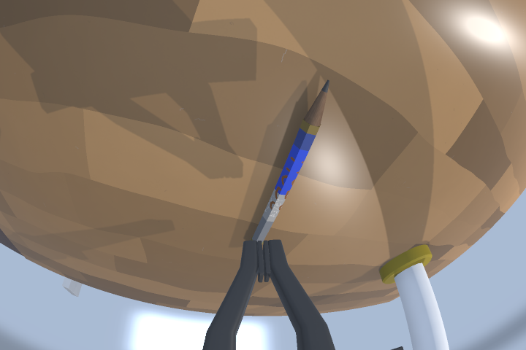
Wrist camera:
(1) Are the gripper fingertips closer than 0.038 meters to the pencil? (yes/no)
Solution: no
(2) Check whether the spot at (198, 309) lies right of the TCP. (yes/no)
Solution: no
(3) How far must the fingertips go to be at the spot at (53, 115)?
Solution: 0.150 meters
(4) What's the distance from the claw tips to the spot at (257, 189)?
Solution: 0.037 meters
